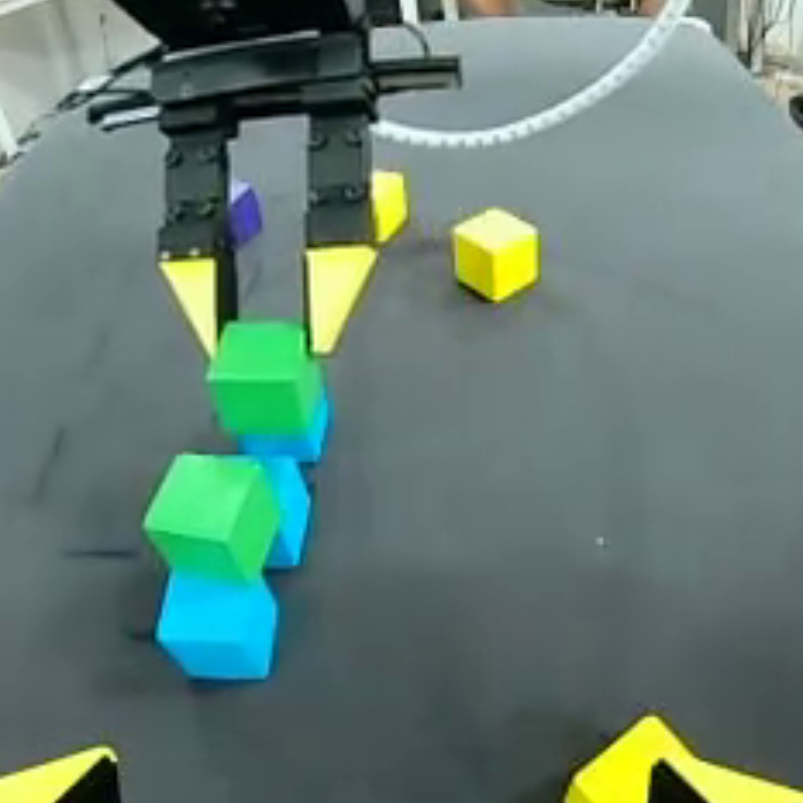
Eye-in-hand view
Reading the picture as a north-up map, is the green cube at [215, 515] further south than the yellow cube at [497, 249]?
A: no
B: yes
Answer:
B
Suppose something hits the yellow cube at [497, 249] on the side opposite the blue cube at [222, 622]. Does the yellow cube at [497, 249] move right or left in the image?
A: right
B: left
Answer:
B
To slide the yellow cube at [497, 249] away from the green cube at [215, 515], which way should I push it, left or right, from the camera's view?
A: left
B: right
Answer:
B
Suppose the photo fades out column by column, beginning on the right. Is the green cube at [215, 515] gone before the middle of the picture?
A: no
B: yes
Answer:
A
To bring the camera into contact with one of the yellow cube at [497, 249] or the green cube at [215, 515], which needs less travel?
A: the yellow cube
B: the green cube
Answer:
B
